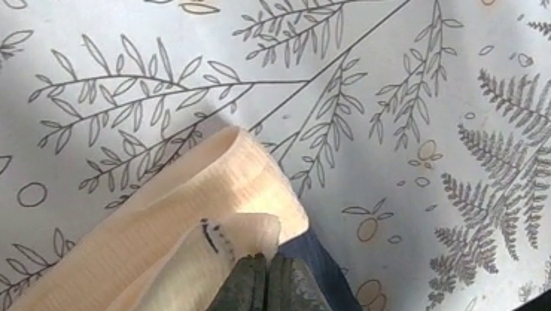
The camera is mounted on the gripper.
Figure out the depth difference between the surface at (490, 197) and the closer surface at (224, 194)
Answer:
7.4 cm
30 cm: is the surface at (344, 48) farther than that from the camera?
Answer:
no
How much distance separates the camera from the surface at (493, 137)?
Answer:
23.4 cm
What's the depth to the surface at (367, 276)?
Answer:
21.5 cm
